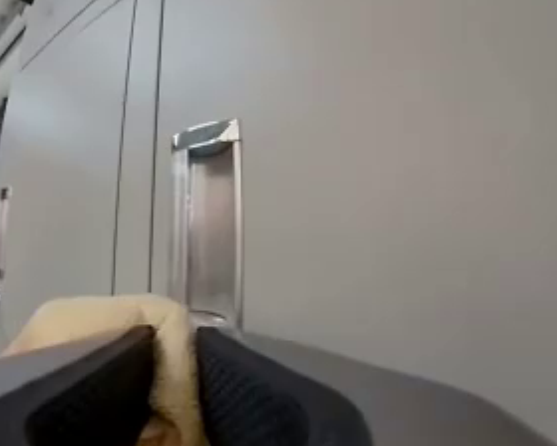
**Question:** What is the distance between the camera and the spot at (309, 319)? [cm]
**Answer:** Roughly 11.5 cm from the viewpoint.

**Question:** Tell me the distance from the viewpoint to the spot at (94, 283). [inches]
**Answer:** 6.5 in, roughly.

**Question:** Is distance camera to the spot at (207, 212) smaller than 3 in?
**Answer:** No.

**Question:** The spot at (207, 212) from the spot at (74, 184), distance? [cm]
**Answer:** 12.4 cm or so.

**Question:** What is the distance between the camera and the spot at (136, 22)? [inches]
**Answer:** The spot at (136, 22) sits about 6.6 in away.

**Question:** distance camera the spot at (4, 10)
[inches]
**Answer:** Somewhere near 46.9 in.

